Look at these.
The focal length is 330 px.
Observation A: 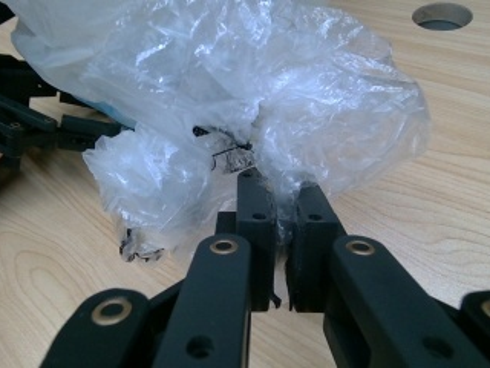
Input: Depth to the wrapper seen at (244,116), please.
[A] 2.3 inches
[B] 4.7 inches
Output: [B] 4.7 inches
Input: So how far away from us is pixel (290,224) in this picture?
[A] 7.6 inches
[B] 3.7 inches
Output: [B] 3.7 inches
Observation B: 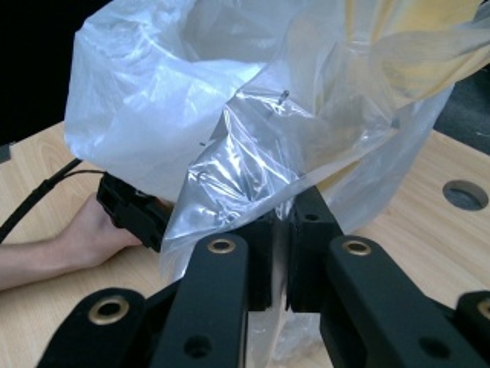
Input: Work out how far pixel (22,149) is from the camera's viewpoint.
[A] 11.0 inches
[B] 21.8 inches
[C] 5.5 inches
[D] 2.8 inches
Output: [B] 21.8 inches
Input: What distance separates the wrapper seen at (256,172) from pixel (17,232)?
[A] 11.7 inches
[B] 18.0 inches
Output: [B] 18.0 inches
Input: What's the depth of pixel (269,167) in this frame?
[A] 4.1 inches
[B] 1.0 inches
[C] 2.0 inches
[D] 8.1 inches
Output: [A] 4.1 inches
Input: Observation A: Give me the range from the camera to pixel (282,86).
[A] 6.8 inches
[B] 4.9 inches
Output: [B] 4.9 inches
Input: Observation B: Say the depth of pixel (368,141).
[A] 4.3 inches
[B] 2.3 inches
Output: [A] 4.3 inches
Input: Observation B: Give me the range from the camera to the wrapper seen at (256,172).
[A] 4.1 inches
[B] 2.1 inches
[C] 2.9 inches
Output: [A] 4.1 inches
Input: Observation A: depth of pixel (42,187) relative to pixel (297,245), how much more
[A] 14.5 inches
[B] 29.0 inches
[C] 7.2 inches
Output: [C] 7.2 inches
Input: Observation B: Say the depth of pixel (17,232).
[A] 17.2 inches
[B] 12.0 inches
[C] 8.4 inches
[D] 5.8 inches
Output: [A] 17.2 inches
